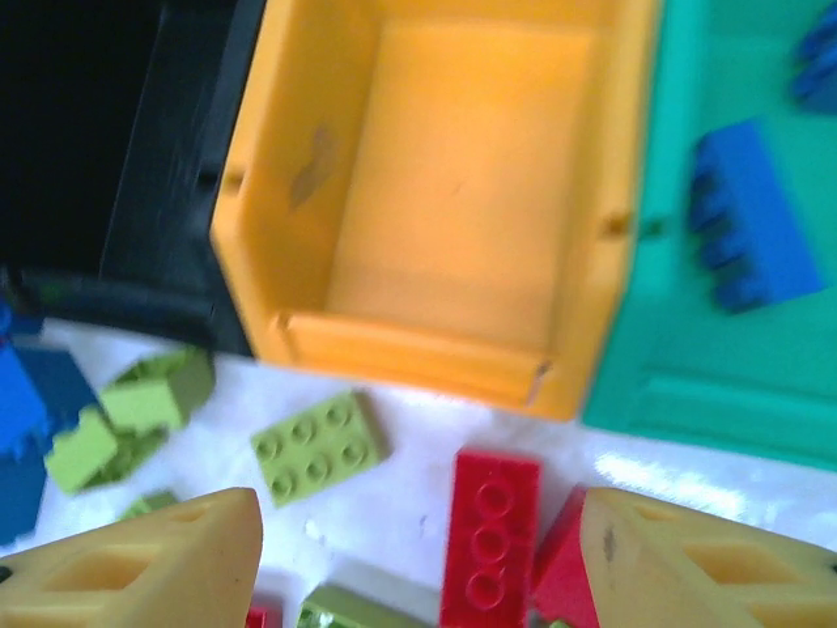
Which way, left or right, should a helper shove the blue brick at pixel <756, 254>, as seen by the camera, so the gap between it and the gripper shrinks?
left
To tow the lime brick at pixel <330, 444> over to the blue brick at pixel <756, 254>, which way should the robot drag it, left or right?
right
